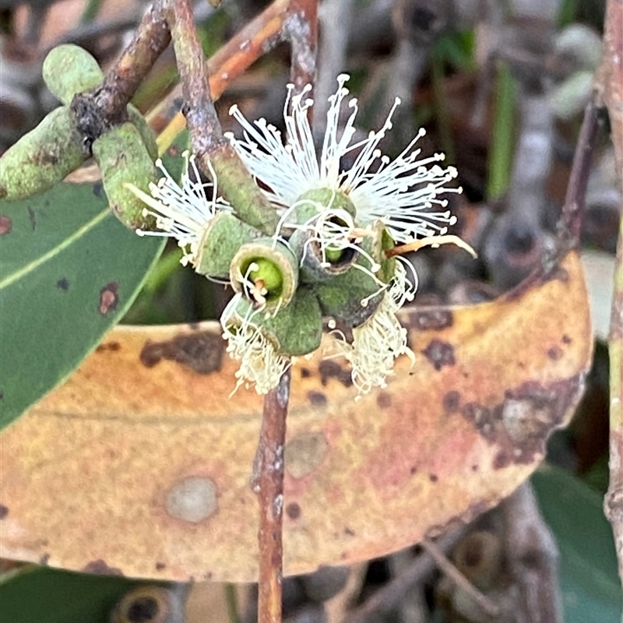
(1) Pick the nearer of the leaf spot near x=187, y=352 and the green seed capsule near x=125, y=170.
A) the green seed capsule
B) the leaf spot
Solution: A
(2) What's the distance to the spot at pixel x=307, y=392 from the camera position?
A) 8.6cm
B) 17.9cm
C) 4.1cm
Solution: B
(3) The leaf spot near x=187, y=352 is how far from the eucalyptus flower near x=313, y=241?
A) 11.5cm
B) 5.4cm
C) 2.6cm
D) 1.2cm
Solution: B
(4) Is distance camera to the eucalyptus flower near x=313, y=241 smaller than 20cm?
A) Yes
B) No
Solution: A
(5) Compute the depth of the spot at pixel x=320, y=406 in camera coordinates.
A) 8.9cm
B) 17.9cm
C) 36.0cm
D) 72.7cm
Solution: B
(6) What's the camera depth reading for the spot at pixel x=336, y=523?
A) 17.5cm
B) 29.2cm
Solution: A
